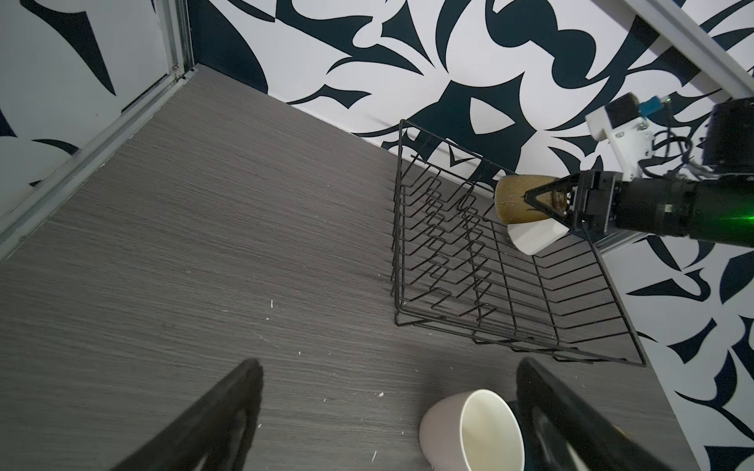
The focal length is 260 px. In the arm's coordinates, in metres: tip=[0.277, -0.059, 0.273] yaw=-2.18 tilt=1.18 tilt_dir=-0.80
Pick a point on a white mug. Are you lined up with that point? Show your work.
White mug: at (469, 432)
Where the gripper would land if lowered straight down: (282, 424)
Offset right in the picture ≈ 0.221 m
Offset up in the picture ≈ -0.006 m
Picture right, in the arm's axes = (cos(yaw), sin(yaw)) = (cos(-2.18), sin(-2.18)) = (-0.572, -0.820)
Picture up, in the arm's axes = (-sin(yaw), cos(yaw)) = (0.820, -0.572)
Move = offset right · picture right + offset up · picture up = 0.221 · (-0.572, -0.820) + (-0.006) · (0.820, -0.572) = (-0.131, -0.178) m
New position = tip + move = (0.277, -0.059) + (-0.131, -0.178) = (0.146, -0.237) m
Distance to move = √((-0.131)² + (-0.178)²) = 0.221 m
Lined up (within 0.02 m)? 0.221 ≥ 0.02, so no
